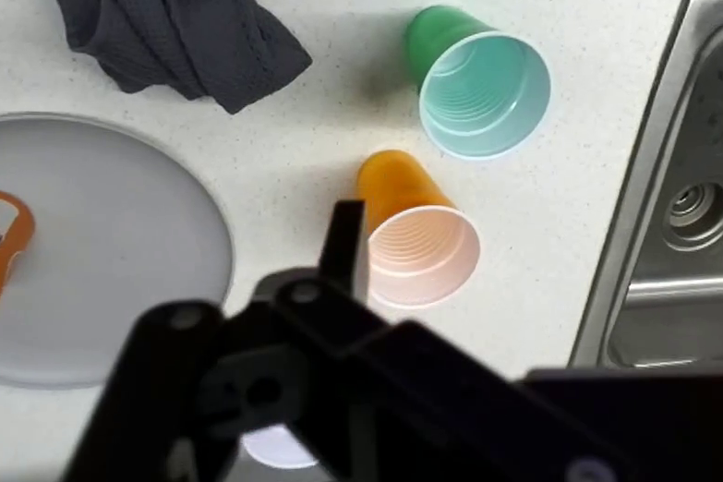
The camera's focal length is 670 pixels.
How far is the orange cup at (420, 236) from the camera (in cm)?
54.1
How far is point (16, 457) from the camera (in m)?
0.631
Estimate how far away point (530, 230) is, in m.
0.653
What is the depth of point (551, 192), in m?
0.639
